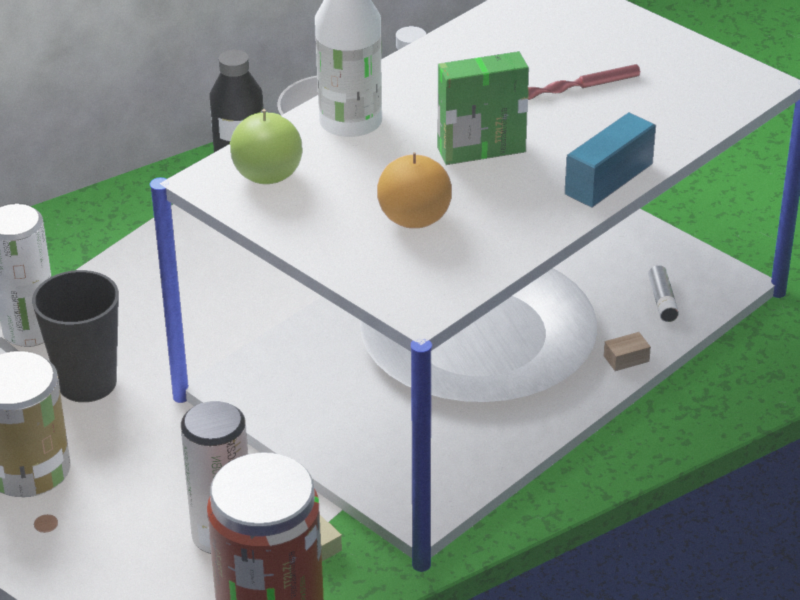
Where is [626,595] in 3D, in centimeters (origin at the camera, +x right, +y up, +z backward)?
(30.8, -40.2, -280.1)

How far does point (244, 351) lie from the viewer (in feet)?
6.30

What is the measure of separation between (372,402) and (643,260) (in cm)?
33.5

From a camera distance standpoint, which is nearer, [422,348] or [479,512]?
[422,348]

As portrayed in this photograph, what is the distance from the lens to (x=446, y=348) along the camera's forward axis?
1.92m

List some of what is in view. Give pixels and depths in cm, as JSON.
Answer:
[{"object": "can", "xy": [21, 272], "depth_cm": 188.9}, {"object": "jar", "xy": [265, 530], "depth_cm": 156.6}]

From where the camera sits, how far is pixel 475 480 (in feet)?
5.86

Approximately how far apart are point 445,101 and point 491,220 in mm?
109

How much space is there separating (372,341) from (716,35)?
2.279 ft

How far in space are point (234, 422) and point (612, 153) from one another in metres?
0.38

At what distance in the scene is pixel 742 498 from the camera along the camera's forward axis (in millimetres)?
2945

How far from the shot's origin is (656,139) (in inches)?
70.29

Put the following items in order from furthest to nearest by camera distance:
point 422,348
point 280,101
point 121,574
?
point 280,101, point 121,574, point 422,348

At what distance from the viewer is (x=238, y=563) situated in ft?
5.21

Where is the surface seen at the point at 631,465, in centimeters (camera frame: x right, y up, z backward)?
(20.4, -14.6, -181.8)

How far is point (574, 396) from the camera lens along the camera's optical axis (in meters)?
1.87

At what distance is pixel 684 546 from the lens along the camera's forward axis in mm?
2872

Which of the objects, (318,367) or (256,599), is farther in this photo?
(318,367)
